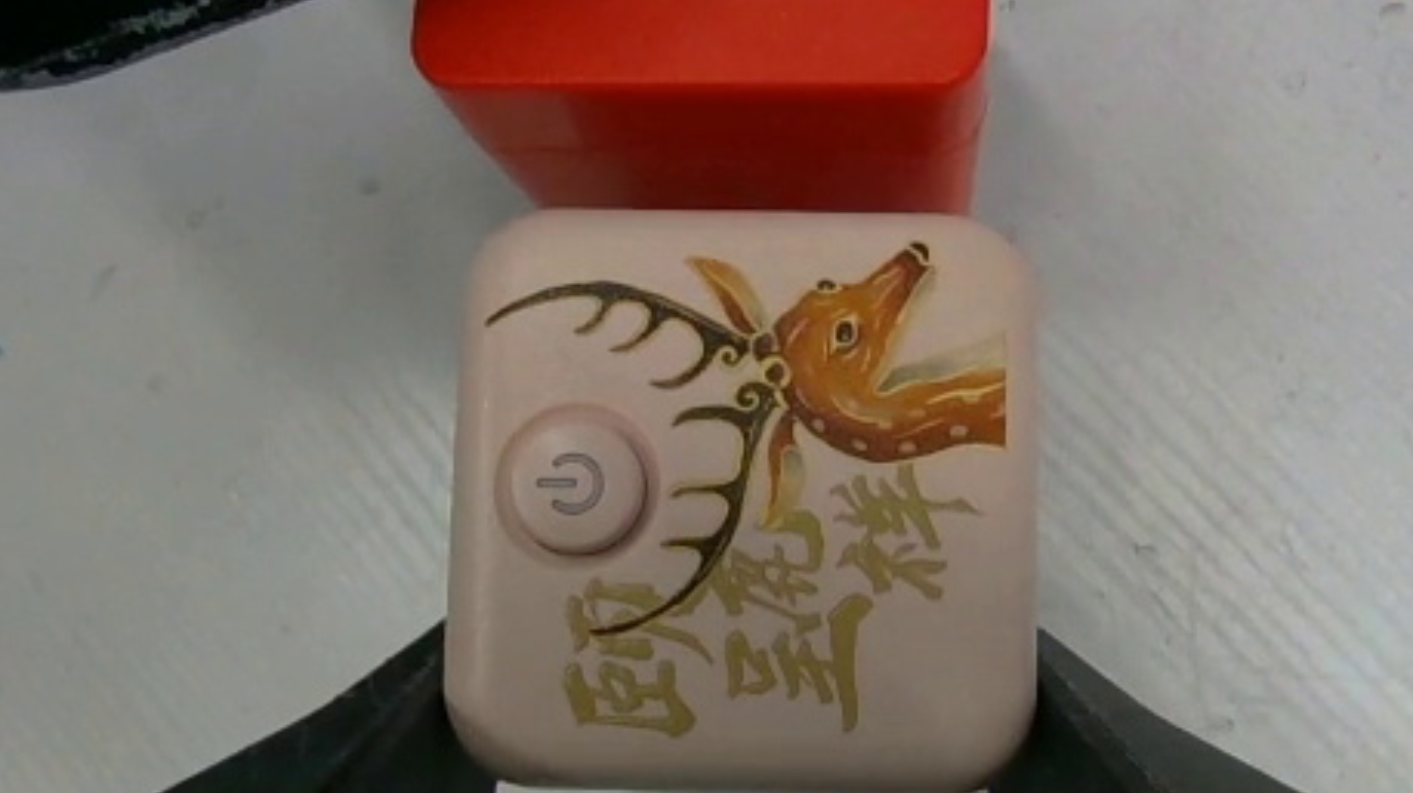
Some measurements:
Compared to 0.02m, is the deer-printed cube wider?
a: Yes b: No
a
